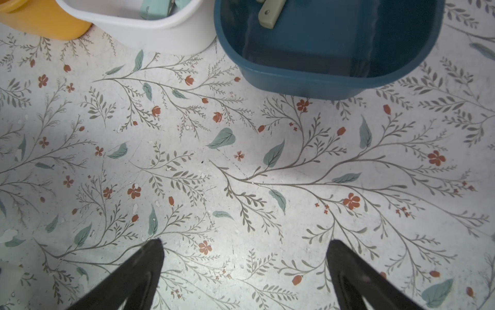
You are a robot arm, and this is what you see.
The blue bin near column 337, row 47: lateral and vertical shift needed to align the TCP? Round it.
right 0.10 m and up 0.10 m
Along the approach axis only, how far from the fingertips to the blue bin near column 337, row 47? Round it.
0.15 m
